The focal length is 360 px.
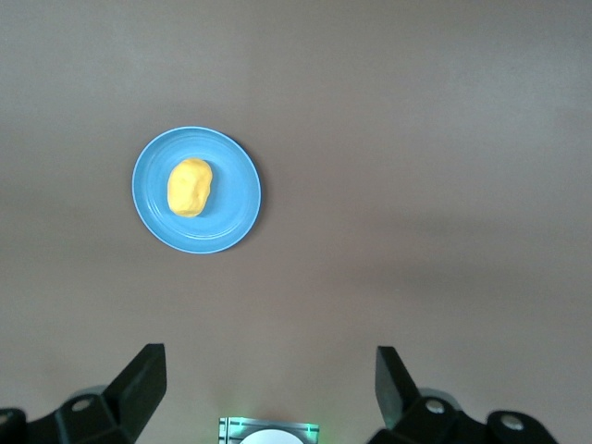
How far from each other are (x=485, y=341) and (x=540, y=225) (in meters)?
0.227

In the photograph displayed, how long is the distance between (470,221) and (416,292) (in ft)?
0.490

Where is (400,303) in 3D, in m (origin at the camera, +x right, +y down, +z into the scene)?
(0.179, 0.140, 0.624)

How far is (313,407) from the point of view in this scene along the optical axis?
2.243 ft

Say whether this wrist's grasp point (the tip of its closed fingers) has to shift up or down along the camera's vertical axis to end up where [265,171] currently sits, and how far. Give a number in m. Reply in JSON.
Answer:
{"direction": "up", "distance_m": 0.142}

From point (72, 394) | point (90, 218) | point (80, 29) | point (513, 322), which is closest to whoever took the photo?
point (80, 29)

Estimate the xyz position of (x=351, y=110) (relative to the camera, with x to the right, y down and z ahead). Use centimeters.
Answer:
(8.0, -17.1, 54.2)

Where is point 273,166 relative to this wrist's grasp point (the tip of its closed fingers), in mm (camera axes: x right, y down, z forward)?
(-29, -149, 401)

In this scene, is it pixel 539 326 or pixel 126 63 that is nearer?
pixel 126 63

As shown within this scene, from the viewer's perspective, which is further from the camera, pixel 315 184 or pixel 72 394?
pixel 72 394

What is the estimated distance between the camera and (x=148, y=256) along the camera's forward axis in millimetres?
606

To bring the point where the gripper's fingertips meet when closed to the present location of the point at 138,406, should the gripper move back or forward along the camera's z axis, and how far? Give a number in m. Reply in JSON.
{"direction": "back", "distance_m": 0.041}

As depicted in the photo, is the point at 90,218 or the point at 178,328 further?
the point at 178,328

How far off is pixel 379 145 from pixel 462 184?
0.149 metres

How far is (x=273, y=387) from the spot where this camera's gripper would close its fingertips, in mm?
567

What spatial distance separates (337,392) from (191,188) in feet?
1.519

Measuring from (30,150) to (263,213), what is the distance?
38.1 cm

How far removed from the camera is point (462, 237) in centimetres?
59.2

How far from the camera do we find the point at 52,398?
0.684 meters

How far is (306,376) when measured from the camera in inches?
26.20

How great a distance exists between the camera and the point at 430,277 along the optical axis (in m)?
0.611

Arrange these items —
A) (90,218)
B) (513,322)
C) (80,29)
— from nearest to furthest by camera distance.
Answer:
1. (80,29)
2. (90,218)
3. (513,322)

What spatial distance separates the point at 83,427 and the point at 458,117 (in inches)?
22.90

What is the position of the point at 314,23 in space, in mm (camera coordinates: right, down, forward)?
(23, -287, 511)

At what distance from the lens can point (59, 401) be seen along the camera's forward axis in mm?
686

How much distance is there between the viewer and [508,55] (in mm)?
520

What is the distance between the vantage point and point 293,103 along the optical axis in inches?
21.24
